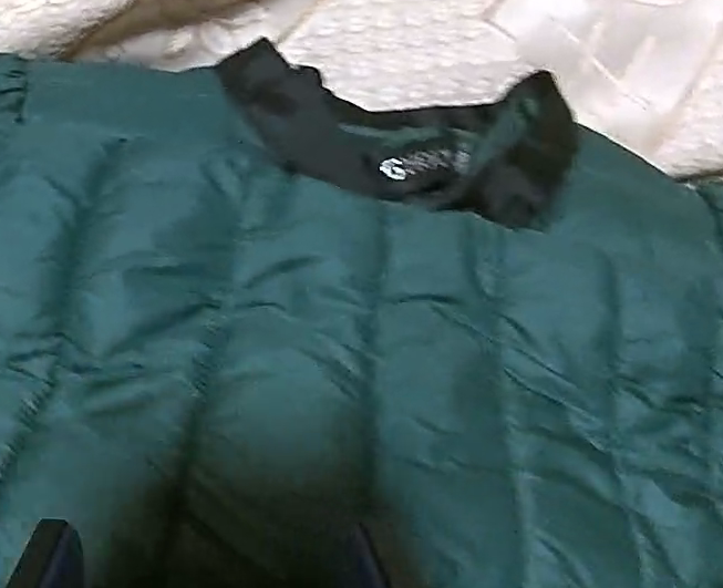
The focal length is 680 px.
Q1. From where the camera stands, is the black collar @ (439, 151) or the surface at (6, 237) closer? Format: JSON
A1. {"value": "surface at (6, 237)"}

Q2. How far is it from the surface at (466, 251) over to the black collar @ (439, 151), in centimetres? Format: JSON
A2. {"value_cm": 5.9}

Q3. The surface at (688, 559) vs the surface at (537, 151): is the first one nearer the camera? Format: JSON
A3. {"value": true}

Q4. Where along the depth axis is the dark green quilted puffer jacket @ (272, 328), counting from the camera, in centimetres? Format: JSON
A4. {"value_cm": 21.0}

